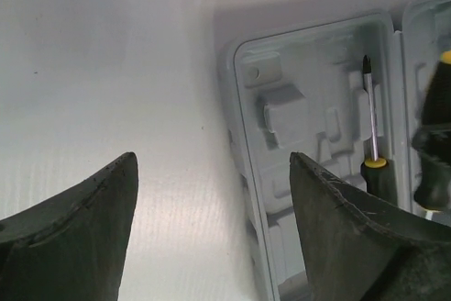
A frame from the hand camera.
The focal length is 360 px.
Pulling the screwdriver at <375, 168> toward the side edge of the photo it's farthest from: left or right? left
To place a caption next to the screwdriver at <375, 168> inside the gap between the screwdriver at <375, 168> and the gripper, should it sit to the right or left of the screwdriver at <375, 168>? left
